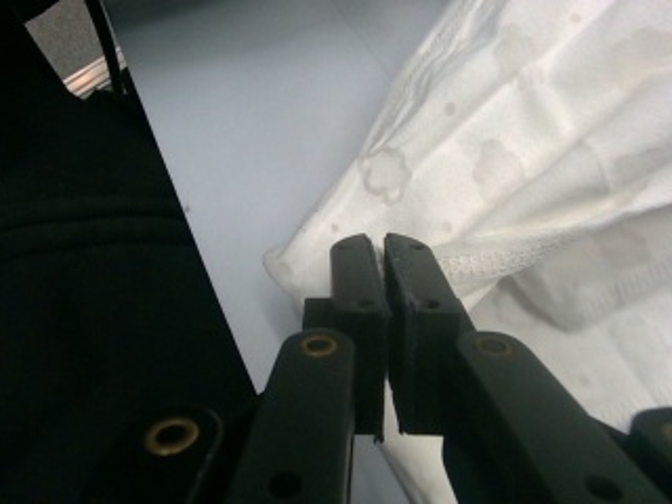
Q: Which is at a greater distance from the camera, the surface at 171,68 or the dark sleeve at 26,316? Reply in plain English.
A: Measured from the camera, the farther of the surface at 171,68 and the dark sleeve at 26,316 is the surface at 171,68.
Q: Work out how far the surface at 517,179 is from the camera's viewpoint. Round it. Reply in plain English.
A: The estimated depth of the surface at 517,179 from the camera is 12 centimeters.
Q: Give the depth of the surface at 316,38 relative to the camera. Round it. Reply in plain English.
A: The distance between the lens and the surface at 316,38 is 21 centimeters.
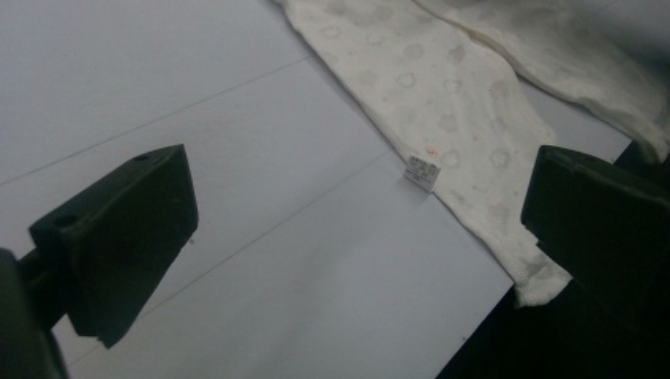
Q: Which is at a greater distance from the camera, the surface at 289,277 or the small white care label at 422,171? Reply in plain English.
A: Measured from the camera, the farther of the surface at 289,277 and the small white care label at 422,171 is the small white care label at 422,171.
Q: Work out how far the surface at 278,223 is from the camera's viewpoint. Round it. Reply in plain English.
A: The estimated depth of the surface at 278,223 from the camera is 18 centimeters.
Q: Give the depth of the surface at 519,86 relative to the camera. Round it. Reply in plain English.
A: The distance between the lens and the surface at 519,86 is 27 centimeters.
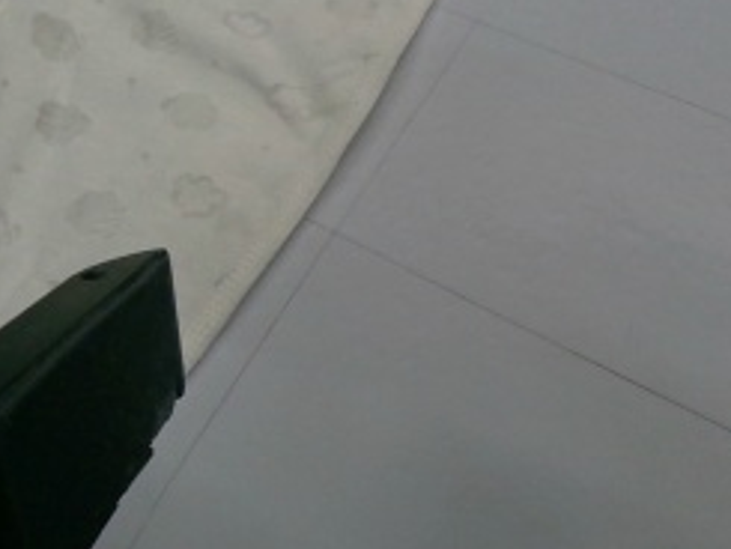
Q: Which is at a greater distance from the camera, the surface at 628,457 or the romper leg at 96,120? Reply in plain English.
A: Measured from the camera, the farther of the surface at 628,457 and the romper leg at 96,120 is the romper leg at 96,120.
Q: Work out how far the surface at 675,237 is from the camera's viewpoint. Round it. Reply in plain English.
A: The estimated depth of the surface at 675,237 from the camera is 18 centimeters.
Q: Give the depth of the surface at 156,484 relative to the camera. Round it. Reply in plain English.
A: The distance between the lens and the surface at 156,484 is 17 centimeters.
